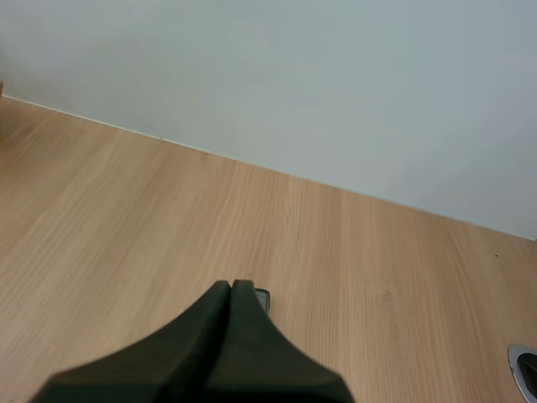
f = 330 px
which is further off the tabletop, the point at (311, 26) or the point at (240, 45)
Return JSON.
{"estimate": "point at (311, 26)"}
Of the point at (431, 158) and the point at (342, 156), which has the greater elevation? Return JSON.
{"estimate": "point at (431, 158)"}
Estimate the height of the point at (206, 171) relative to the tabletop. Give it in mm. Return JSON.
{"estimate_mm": 0}
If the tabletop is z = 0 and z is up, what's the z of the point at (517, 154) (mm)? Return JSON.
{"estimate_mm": 133}
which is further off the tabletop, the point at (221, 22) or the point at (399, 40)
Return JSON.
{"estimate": "point at (399, 40)"}
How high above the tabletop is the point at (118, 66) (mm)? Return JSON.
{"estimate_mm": 100}
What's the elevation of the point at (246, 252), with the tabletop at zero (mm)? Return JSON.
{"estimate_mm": 0}
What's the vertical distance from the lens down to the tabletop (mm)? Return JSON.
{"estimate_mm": 327}
